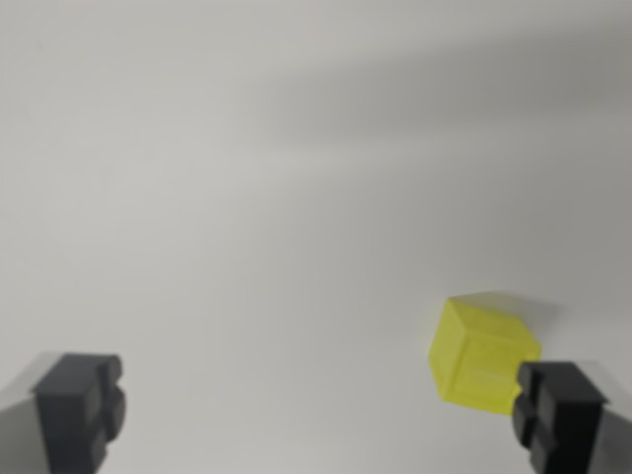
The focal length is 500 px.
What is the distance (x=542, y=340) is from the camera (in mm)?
389

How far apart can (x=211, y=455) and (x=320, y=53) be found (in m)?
0.334

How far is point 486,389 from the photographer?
34.2 cm

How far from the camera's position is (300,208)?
0.367 m

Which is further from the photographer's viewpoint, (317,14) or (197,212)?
(197,212)

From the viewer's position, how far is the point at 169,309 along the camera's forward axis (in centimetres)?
39.1

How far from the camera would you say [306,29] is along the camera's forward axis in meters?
0.334

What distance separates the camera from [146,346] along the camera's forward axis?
0.400 metres

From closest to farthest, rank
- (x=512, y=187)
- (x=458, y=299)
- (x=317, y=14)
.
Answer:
(x=317, y=14) < (x=512, y=187) < (x=458, y=299)

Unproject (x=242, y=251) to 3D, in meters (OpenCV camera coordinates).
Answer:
(-0.062, 0.010, 0.377)

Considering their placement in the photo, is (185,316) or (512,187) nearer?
(512,187)

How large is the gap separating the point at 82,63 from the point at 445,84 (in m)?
0.248

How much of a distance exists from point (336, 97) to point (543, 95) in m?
0.140

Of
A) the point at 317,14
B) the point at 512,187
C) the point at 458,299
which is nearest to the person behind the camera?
the point at 317,14

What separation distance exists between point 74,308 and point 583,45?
1.353 ft

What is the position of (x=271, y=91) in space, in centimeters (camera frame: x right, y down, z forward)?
(-3.6, -10.1, 34.5)

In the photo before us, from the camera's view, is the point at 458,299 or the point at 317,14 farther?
the point at 458,299

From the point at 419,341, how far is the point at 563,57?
225mm

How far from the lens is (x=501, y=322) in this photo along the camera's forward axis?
36.1cm

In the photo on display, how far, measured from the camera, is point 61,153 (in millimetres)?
361

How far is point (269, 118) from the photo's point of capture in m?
0.350

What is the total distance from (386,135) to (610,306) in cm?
21.4

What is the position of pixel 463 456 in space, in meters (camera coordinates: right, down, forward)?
(0.116, 0.182, 0.419)
